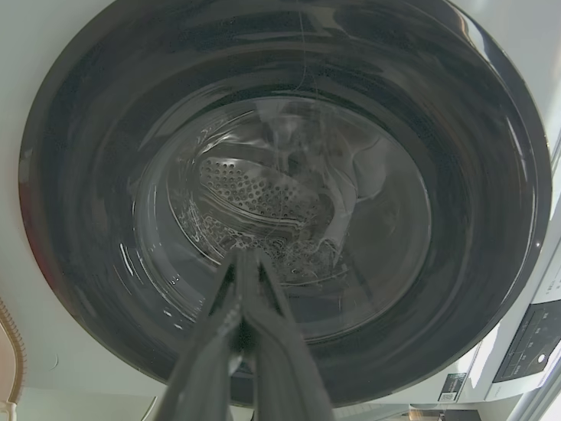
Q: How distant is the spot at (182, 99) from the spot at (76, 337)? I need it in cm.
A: 33.8
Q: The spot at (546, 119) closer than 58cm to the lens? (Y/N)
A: Y.
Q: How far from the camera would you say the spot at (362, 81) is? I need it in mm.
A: 285
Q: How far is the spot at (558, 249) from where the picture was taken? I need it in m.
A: 0.414
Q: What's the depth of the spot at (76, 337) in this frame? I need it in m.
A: 0.435
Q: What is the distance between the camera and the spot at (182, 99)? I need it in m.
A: 0.293
